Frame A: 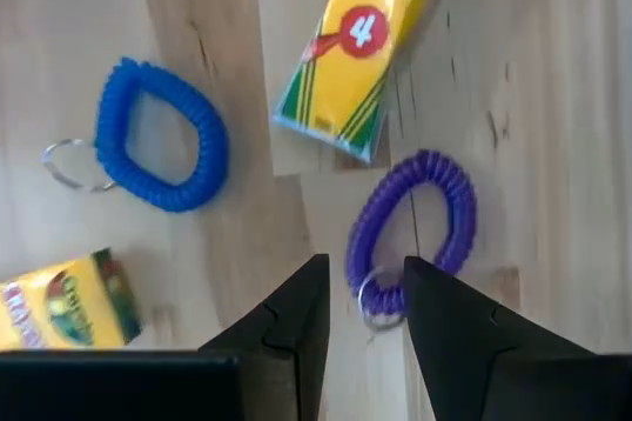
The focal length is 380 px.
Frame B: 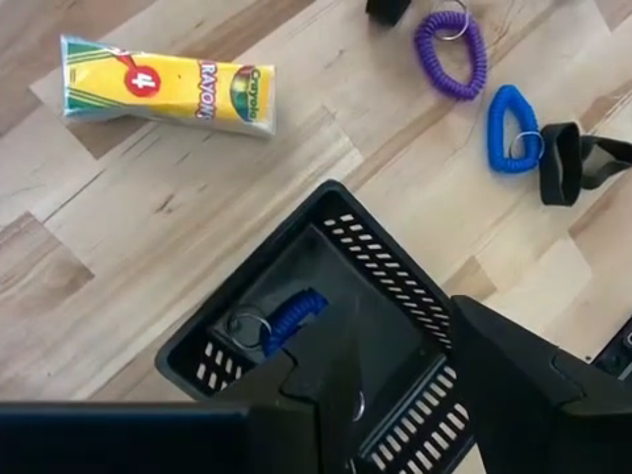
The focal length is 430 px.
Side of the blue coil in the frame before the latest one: left.
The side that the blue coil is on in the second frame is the right.
